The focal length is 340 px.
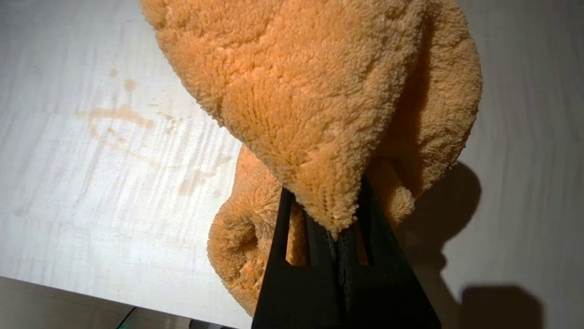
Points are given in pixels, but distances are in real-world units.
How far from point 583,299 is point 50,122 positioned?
0.58 meters

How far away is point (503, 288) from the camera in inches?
10.87

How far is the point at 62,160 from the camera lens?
41.5cm

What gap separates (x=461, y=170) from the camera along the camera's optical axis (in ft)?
1.00

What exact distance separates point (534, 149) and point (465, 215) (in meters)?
0.08

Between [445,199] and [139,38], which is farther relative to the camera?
[139,38]

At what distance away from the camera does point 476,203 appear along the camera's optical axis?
0.30 m

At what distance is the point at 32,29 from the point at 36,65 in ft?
0.20

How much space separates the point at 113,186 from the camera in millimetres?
389

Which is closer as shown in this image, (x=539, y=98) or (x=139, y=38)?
(x=539, y=98)

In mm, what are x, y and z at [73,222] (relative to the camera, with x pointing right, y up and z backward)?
(-248, -65, -390)

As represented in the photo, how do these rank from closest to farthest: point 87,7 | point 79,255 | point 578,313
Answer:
point 578,313 → point 79,255 → point 87,7

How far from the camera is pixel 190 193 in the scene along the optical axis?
36.3cm

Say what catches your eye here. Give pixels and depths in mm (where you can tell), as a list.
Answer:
- desk (63,194): 403 mm
- brownish stain (121,120): 408 mm
- clamped cloth (319,88)

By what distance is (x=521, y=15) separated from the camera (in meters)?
0.33

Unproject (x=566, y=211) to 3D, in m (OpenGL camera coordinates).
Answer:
(0.227, -0.039, -0.278)

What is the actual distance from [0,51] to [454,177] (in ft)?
1.99

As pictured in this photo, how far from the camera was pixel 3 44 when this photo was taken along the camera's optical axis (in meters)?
0.49
